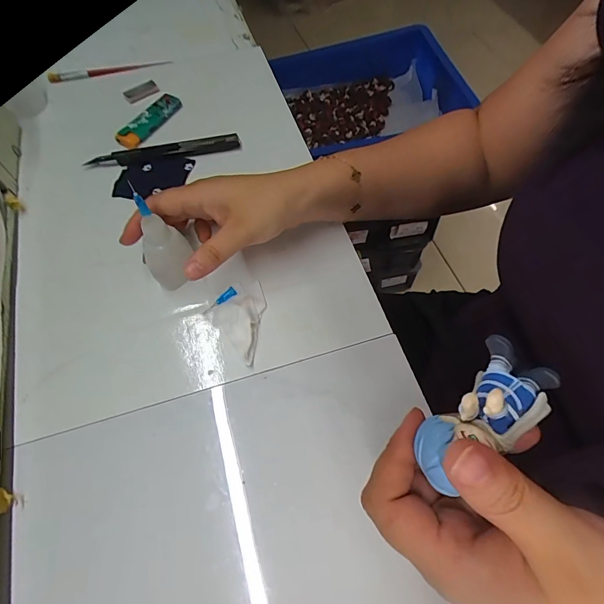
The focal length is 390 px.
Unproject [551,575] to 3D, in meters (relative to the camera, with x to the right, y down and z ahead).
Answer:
(0.074, 0.081, 0.115)

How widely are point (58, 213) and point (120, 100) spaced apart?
0.152 meters

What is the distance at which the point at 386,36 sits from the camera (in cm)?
99.3

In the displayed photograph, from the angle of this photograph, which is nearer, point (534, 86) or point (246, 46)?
point (534, 86)

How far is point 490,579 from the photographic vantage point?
0.402 ft

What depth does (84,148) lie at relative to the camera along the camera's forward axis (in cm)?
38.6

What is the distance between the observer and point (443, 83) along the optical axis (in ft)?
3.067

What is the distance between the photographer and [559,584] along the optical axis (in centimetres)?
11.4

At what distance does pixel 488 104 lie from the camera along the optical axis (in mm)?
327

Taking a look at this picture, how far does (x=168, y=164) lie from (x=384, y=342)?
0.262m

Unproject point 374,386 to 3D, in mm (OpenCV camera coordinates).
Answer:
(51, 59, 271)

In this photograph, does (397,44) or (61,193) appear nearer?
(61,193)

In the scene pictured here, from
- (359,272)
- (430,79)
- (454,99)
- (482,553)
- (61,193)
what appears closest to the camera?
(482,553)

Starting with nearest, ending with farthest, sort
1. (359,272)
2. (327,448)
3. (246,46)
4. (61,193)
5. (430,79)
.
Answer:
(327,448) < (359,272) < (61,193) < (246,46) < (430,79)

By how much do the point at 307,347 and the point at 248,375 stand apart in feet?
0.156

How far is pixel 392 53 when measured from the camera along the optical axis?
1024 millimetres

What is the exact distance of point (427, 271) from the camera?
119.6 cm

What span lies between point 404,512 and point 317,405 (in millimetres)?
133

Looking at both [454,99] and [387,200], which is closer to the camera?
[387,200]

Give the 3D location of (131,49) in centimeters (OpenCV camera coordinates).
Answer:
(-22.5, -33.3, 50.9)

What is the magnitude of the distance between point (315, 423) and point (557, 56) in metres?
0.298

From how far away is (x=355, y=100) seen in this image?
41.41 inches

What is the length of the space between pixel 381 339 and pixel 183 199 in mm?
177
